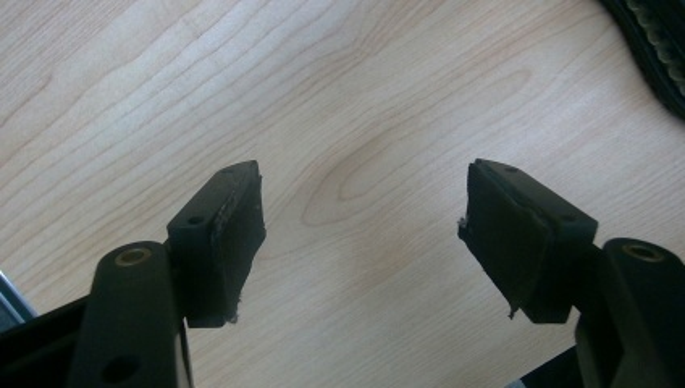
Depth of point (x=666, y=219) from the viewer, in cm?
16.7
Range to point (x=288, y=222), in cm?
17.3
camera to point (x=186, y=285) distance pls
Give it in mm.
76
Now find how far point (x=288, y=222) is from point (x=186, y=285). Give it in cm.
9.7
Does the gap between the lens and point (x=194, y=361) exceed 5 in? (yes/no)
Yes
